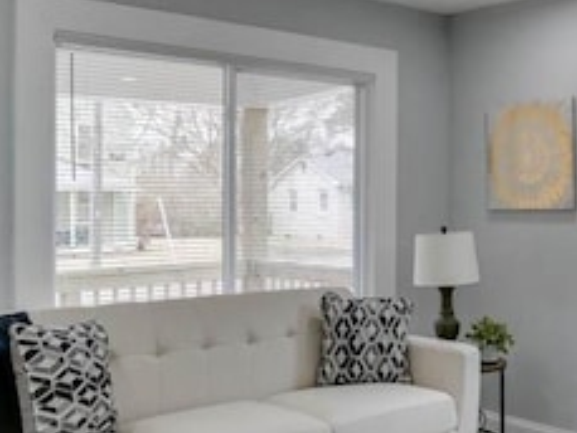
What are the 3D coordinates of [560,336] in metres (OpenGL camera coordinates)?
(1.44, -0.63, -4.21)

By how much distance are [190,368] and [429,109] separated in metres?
2.17

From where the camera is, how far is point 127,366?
11.1 feet

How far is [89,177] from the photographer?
3781 millimetres

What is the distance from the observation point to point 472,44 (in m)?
4.73

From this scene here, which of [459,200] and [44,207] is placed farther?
[459,200]

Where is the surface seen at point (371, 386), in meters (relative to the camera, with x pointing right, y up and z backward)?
(0.38, -0.76, -3.71)

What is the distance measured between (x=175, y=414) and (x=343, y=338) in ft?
2.73

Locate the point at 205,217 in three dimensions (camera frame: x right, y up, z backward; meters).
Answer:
(-0.38, -0.01, -4.13)

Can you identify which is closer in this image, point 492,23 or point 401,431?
point 401,431

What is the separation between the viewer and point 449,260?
4062mm

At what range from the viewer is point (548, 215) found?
4279 millimetres

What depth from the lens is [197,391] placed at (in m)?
3.53

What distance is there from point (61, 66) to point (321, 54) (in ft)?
4.27

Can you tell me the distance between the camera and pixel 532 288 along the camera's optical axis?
4364 millimetres

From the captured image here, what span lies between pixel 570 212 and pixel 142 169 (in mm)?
2134

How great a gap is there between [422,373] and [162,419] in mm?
1211

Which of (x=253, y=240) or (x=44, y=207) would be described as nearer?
(x=44, y=207)

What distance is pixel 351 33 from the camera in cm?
449

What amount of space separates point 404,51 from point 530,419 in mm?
2173

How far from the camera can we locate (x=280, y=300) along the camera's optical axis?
152 inches
